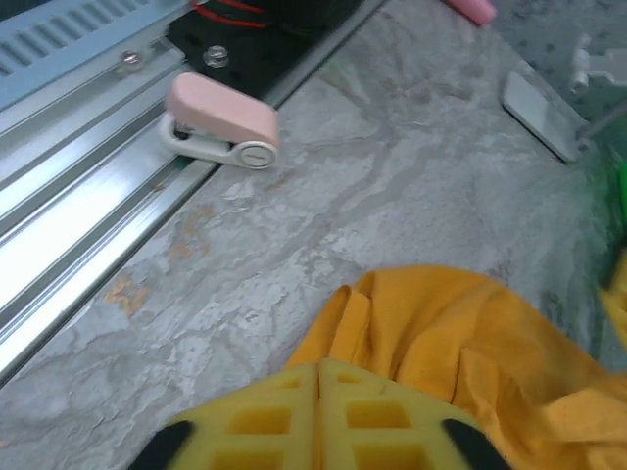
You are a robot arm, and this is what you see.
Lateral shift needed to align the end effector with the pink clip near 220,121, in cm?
left 4.9 cm
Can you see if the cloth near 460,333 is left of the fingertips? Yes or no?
no
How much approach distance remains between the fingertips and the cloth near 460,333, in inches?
4.5 in
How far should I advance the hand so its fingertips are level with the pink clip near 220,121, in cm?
13.3 cm
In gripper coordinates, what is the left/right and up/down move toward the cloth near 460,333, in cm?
right 8.8 cm, down 8.0 cm
